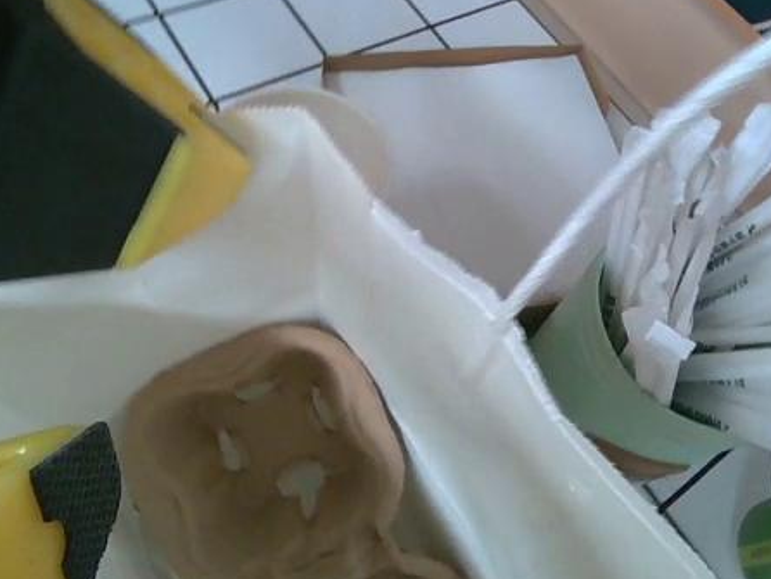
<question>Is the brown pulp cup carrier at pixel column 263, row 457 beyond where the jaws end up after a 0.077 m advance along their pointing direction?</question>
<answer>Yes</answer>
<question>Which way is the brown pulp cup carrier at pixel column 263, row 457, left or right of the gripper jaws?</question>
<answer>left</answer>
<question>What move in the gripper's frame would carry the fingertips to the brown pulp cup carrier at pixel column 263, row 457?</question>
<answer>Left: 0.073 m / down: 0.150 m / forward: 0.143 m</answer>
